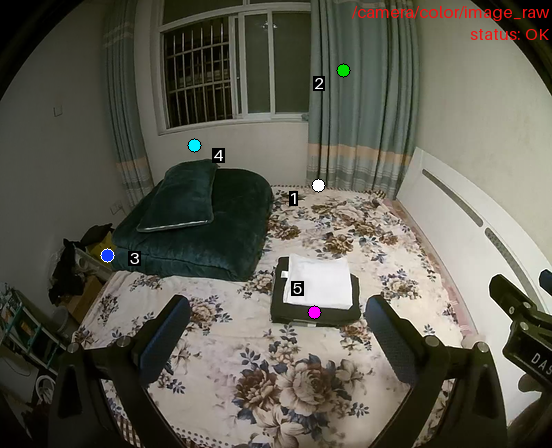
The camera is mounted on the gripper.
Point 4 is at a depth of 189.6 cm.
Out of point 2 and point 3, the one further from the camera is point 3.
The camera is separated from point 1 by 187.1 cm.
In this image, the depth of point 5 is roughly 71.8 cm.
